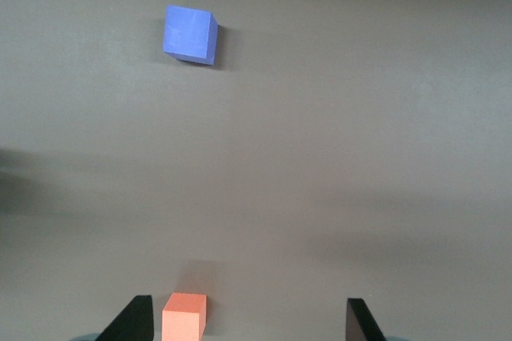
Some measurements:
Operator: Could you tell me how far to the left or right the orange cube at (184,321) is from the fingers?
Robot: Should be 5.2 in to the left.
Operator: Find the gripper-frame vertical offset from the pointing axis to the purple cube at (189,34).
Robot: 9.0 in up in the wrist view.
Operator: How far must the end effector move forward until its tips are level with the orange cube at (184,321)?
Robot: 13.8 in more.
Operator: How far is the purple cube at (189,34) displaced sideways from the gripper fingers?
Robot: Probably 4.0 in to the left.
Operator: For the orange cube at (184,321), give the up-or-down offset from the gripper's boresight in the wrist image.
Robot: The orange cube at (184,321) is 8.1 in down.
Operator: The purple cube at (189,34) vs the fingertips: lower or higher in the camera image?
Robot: In the camera image, the purple cube at (189,34) appears higher than the fingertips.
